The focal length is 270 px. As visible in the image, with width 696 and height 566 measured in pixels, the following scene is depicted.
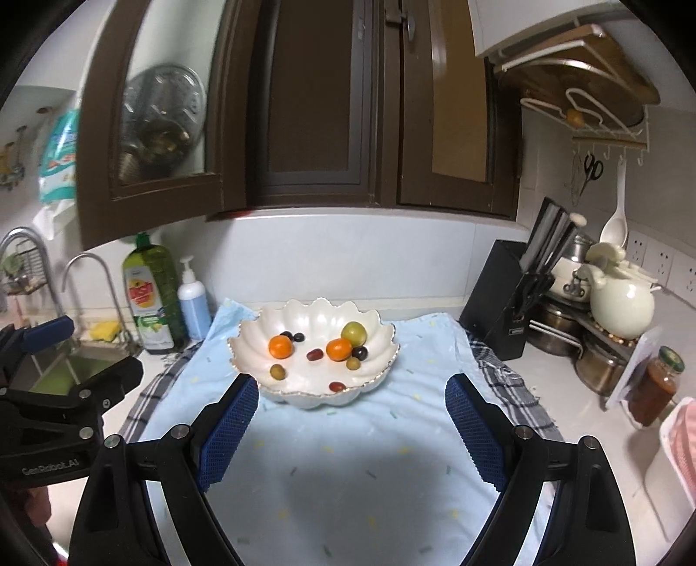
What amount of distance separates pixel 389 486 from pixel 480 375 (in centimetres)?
27.9

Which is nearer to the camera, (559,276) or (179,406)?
(179,406)

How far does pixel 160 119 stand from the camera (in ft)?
1.020

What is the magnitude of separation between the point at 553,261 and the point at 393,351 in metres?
0.333

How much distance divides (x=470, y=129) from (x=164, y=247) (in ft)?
2.471

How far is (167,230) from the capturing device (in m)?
0.460

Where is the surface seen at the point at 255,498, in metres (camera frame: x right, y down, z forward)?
(-0.111, 0.229, 0.231)

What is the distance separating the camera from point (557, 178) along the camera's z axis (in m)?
0.494

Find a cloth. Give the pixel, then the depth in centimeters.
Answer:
[348,470], 27.9 centimeters

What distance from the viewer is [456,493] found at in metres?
0.239

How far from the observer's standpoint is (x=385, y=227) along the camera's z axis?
533 mm

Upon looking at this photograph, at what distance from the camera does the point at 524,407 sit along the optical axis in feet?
1.181

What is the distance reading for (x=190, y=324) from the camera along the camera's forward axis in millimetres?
481

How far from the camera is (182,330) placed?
1.570ft

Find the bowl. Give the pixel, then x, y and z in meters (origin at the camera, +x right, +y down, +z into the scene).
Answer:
[320, 399], at (-0.040, 0.127, 0.325)

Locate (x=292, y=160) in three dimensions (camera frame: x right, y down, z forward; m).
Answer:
(-0.147, -0.341, 0.586)

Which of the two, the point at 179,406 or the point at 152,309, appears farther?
the point at 152,309

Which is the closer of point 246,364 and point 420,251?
point 246,364

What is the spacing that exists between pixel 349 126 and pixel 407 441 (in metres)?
0.665
